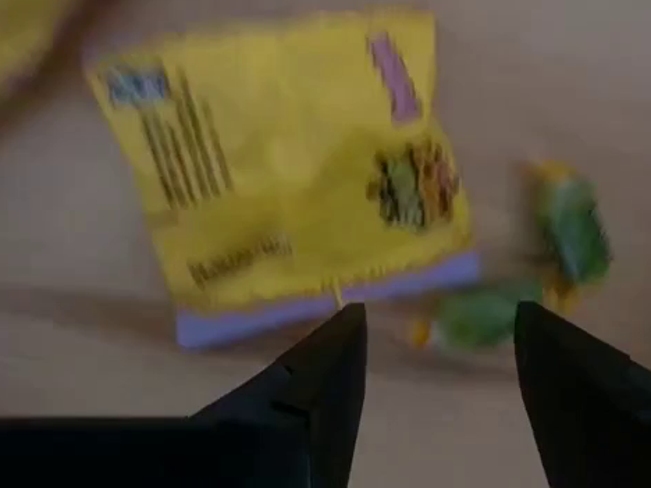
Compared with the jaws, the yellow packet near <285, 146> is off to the left.
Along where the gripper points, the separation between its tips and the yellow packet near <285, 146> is 11 millimeters.
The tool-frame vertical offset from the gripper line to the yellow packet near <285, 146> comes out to 39 millimeters up.
